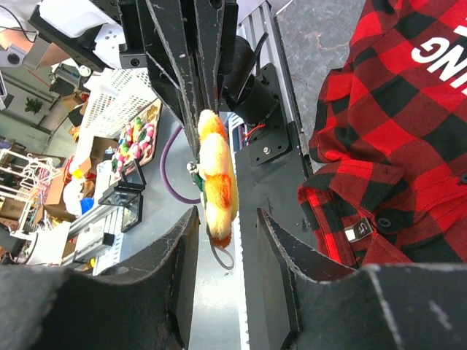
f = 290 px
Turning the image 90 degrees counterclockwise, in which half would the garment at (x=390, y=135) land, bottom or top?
Top.
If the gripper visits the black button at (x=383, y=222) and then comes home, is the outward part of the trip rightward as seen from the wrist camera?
Yes.
